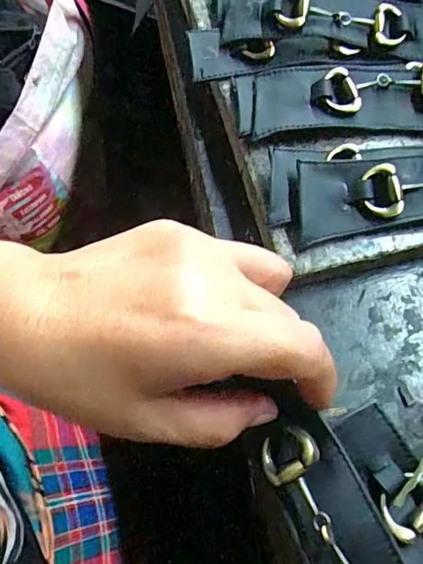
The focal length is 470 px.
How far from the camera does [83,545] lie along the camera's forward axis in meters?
0.270

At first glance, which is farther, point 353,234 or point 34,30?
point 34,30

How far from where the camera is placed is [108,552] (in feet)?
0.923

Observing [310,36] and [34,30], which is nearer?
[310,36]

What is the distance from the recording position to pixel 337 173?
0.729 feet

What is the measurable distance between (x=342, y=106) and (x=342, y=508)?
0.607 feet

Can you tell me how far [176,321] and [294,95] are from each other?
154 millimetres

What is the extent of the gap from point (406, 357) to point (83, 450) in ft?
0.687

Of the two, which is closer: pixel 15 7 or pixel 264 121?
pixel 264 121

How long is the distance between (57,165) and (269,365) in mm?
307

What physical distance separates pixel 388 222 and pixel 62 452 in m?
0.233

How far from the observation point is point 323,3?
0.254m

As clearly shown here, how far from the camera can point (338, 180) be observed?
0.728 ft

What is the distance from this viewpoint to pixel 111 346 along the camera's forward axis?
0.150 metres

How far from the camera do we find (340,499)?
18.7 cm

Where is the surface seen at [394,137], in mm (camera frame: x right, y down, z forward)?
(98, -78, 246)

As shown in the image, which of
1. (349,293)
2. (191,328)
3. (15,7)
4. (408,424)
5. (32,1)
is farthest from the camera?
(32,1)

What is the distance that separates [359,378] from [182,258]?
108 millimetres

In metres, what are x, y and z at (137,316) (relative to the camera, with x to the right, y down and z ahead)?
(-0.024, 0.011, 0.152)

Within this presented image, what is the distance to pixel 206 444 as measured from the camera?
0.583ft

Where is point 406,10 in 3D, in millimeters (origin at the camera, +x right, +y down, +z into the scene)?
(113, -157, 261)

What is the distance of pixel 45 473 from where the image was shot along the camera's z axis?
279mm

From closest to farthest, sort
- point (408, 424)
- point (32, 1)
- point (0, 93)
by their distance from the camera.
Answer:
point (408, 424), point (0, 93), point (32, 1)
